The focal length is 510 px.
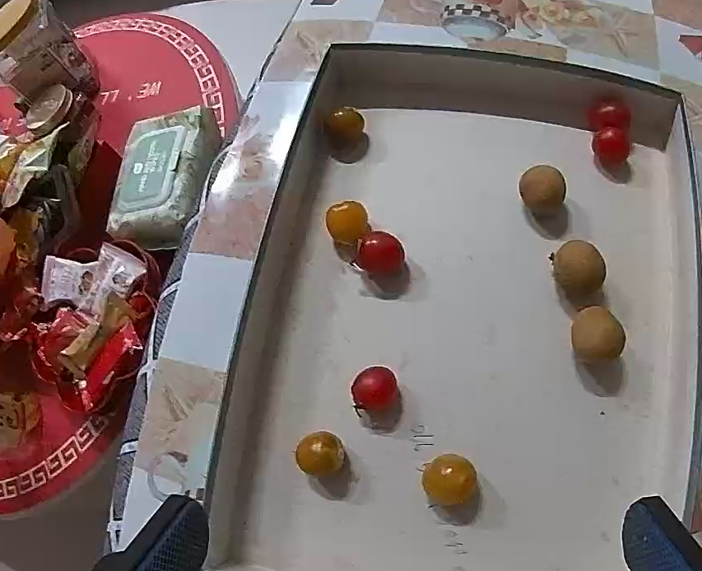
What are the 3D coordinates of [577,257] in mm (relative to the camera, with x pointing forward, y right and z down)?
(218, 103, -15)

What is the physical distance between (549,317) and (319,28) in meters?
0.26

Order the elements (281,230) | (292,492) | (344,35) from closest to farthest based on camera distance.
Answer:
(292,492), (281,230), (344,35)

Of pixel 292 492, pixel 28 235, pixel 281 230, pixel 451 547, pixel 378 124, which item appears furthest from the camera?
pixel 28 235

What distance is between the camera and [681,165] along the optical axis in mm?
229

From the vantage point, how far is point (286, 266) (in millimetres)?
268

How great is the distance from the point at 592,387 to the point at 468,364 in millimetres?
61

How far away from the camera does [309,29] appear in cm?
33.5

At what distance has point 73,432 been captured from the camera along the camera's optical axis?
482 millimetres

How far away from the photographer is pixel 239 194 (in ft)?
0.97

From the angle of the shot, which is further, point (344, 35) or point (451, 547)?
point (344, 35)

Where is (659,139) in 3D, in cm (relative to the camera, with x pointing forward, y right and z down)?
(25.8, 18.1, -9.5)

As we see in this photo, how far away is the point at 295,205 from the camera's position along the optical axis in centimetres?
27.0

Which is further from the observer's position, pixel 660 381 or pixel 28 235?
pixel 28 235

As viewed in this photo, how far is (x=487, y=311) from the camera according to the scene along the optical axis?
238mm

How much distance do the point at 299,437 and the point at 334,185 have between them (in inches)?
5.36

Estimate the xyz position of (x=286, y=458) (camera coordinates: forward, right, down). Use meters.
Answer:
(0.232, -0.032, 0.082)

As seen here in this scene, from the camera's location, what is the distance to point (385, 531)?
0.693 feet

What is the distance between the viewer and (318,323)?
25.3 cm

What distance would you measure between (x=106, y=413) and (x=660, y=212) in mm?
513

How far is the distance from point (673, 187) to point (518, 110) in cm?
10.1

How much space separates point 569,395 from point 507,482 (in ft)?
0.17

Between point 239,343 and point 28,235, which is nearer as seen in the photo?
point 239,343
